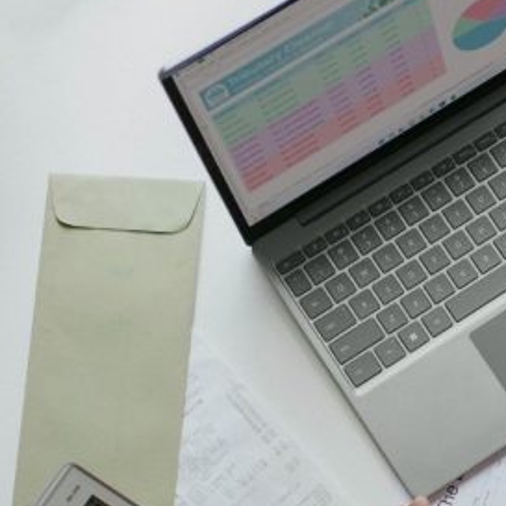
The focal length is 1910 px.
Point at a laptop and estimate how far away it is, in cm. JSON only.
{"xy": [443, 167], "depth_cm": 119.8}
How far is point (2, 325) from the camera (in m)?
1.16
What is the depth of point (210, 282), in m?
1.18
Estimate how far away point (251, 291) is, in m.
1.18
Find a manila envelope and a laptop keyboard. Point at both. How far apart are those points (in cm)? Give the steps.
Manila envelope: pixel (112, 338), depth ~ 116.3 cm
Laptop keyboard: pixel (477, 225), depth ~ 119.0 cm
Offset in the image plane ~ 23.2 cm
Depth offset = 119.0 - 116.3 = 2.7 cm
Total distance = sqrt(offset in the image plane**2 + depth offset**2) = sqrt(23.2**2 + 2.7**2) = 23.4 cm
